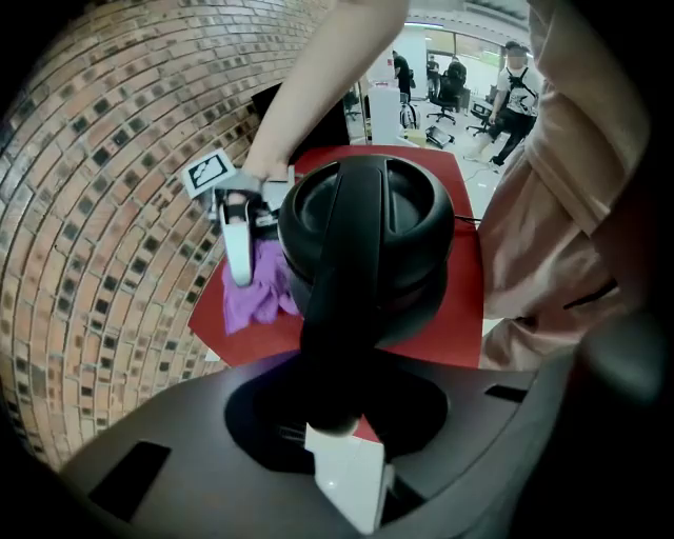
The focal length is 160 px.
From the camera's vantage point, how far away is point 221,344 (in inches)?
10.58

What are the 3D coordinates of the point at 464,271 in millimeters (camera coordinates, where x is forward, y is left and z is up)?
(246, -250, -14)

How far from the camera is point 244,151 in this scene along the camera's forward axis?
576 mm

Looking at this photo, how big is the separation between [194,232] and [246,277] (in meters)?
0.537

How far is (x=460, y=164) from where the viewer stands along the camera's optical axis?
1.605m

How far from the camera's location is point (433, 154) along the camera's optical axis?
44.3 centimetres

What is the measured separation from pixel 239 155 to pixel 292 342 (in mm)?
764

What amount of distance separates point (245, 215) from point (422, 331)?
296mm

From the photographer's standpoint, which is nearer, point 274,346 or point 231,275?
point 231,275

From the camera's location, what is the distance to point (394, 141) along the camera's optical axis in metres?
1.330

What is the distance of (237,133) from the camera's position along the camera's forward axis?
1.662 feet

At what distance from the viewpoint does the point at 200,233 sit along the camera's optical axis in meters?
0.501

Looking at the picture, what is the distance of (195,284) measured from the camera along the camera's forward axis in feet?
1.683

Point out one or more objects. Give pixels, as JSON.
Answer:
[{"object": "handle", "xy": [329, 317]}]

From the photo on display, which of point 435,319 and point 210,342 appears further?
point 210,342

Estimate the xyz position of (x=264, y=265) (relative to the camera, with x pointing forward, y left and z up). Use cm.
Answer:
(17.1, 7.5, -0.2)

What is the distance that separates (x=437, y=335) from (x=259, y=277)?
0.880ft

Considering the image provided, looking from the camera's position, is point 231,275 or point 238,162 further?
point 238,162
